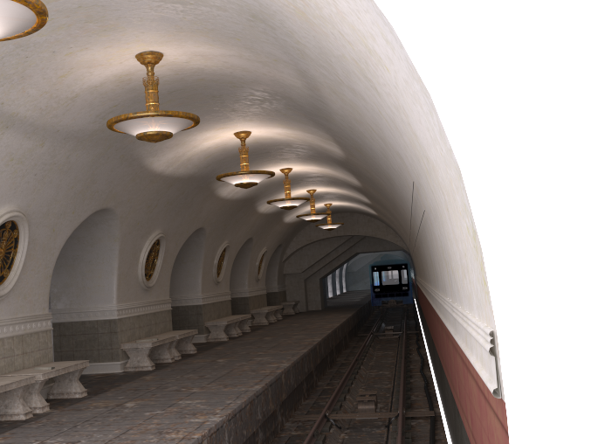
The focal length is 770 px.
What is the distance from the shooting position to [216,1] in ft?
20.6

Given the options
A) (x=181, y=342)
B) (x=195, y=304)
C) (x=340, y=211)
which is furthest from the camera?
(x=340, y=211)

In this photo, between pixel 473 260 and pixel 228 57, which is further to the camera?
pixel 228 57

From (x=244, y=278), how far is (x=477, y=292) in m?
22.5

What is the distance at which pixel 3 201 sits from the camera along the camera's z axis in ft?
30.9

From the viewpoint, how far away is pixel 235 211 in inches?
797

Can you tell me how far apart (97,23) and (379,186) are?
8.11 m

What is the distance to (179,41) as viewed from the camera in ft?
25.9

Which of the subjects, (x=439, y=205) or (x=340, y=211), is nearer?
(x=439, y=205)

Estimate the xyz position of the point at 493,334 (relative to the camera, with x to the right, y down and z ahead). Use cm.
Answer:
(78, 45, 313)

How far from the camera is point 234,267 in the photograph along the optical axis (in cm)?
2584

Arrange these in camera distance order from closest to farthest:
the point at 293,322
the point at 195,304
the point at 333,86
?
the point at 333,86
the point at 195,304
the point at 293,322

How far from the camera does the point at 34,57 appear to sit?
753cm

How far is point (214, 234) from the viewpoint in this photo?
19.9 metres

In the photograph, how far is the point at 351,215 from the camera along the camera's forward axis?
105 ft

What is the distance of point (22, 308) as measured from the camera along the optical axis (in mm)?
10484

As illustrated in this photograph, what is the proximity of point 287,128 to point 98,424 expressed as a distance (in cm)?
585

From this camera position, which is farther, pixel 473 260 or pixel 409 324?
pixel 409 324

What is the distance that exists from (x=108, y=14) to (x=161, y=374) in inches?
300

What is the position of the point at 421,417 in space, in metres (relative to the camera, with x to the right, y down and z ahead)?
(2.14, 3.33, 13.32)

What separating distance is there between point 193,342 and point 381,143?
519 inches

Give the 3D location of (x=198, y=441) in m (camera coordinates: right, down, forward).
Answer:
(-0.95, 2.15, 7.49)

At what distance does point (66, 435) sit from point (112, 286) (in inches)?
243
